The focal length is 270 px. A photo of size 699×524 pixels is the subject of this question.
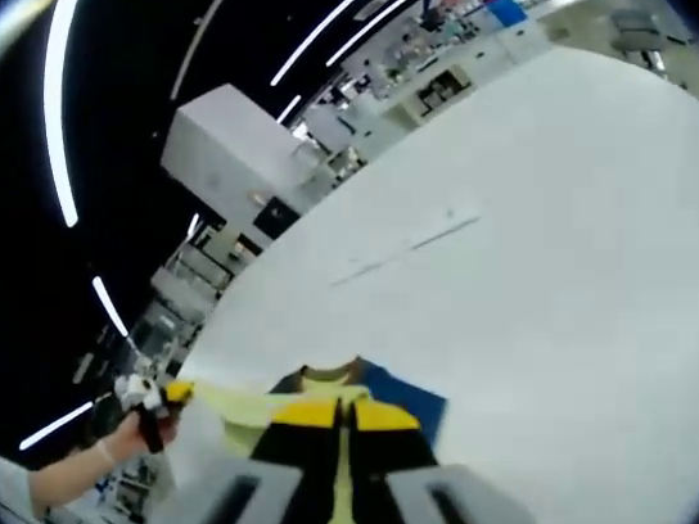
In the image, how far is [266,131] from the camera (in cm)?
295.8

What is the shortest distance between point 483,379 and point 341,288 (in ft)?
1.072

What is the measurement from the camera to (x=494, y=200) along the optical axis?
30.8 cm

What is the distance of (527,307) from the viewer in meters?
0.189

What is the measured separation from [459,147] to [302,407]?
550mm

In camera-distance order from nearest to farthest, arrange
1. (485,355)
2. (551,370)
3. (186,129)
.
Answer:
1. (551,370)
2. (485,355)
3. (186,129)

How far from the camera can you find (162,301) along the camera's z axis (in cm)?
501.6

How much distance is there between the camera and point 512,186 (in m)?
0.295

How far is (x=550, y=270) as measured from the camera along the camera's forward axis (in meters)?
0.190

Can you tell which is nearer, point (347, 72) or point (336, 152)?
point (336, 152)

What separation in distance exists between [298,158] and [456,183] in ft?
7.995

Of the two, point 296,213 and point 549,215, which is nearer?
point 549,215

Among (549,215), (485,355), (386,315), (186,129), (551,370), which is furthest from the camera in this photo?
(186,129)

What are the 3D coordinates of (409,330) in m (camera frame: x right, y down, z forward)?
(0.066, 0.075, 0.284)

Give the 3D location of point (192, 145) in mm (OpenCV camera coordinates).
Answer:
(-1822, -1383, 2546)

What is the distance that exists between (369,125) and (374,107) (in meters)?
0.199

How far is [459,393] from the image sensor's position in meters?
0.187

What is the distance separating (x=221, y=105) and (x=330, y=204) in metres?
2.788

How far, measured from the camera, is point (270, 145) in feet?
9.580

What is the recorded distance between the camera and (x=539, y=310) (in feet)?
0.585

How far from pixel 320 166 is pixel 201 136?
1.443 m

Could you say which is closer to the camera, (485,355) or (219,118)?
(485,355)

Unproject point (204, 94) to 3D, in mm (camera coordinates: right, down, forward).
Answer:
(-1771, -2117, 2517)
